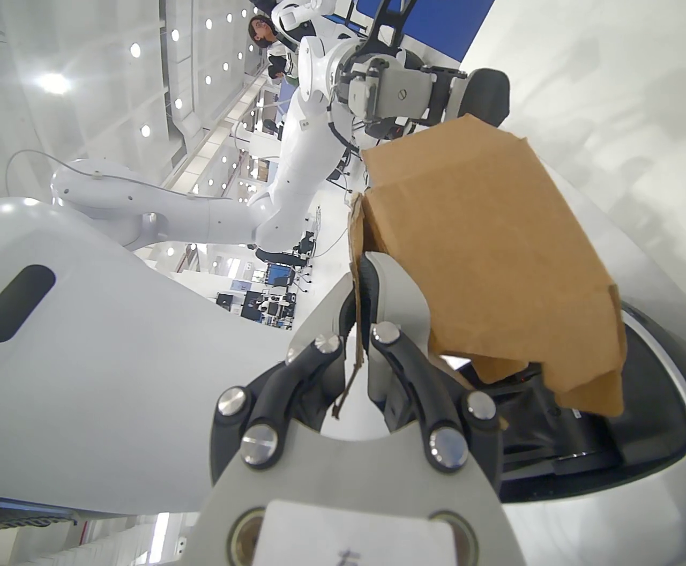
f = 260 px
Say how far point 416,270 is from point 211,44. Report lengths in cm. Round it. approximately 780 centimetres
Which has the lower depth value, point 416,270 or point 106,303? point 416,270
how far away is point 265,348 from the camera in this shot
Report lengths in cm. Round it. approximately 31 centimetres
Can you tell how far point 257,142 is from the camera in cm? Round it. approximately 630 centimetres
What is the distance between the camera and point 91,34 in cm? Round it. approximately 299 centimetres
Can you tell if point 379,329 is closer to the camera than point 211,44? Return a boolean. true
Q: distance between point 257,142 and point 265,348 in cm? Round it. approximately 718 centimetres
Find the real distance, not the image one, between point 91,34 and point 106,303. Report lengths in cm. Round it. approximately 542 centimetres
